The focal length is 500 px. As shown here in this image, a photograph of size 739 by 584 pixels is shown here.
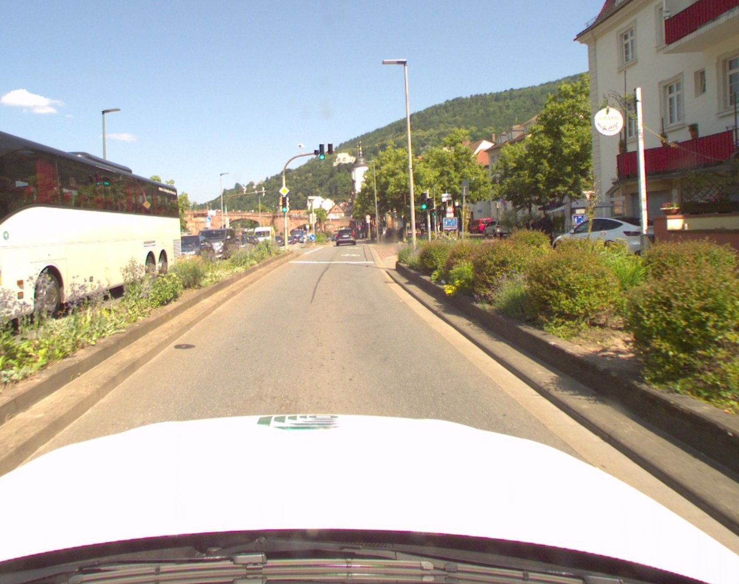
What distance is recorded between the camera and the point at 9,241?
709 cm

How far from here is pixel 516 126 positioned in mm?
67026

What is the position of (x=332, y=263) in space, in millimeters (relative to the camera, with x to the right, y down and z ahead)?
(-1660, -1159, 20497)

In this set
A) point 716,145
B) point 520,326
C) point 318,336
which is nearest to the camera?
point 520,326

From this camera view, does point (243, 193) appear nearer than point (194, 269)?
No

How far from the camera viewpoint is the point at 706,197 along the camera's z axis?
49.5ft

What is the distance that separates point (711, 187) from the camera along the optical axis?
601 inches

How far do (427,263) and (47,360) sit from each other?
9244 millimetres

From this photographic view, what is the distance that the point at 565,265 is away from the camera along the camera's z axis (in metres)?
5.99

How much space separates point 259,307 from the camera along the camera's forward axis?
30.9 ft

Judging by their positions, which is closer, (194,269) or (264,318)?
(264,318)

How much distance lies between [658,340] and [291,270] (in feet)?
45.7

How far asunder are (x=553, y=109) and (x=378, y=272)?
29636 mm

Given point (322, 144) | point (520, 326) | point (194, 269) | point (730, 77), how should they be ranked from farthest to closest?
point (322, 144) > point (730, 77) > point (194, 269) > point (520, 326)

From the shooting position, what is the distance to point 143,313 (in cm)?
693

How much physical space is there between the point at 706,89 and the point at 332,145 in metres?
15.5

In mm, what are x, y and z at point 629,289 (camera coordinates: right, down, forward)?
(1921, -44, 4183)

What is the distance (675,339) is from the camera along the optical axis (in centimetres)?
417

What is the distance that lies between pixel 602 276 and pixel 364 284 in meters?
7.91

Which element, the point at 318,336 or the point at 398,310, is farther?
the point at 398,310

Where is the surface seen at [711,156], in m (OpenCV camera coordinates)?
(10.13, -4.16, 16.54)

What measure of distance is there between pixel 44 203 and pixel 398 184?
36757 millimetres

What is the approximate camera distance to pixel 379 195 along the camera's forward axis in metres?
49.8
